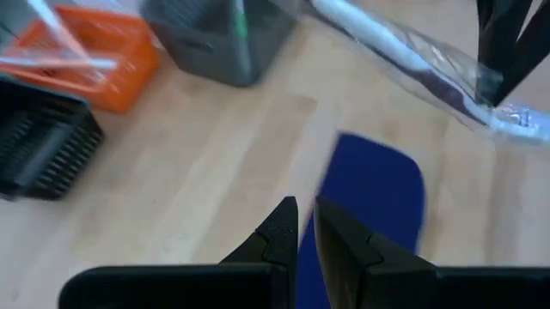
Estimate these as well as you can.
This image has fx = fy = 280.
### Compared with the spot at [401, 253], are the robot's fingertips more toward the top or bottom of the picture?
top

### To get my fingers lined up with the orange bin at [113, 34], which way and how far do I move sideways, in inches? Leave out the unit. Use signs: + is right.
-8.7

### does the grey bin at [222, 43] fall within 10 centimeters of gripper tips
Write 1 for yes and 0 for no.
0

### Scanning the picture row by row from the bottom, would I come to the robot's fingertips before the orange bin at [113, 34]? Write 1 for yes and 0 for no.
1

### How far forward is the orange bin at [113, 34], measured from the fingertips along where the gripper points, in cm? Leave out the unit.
28.8

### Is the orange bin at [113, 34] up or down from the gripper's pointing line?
up

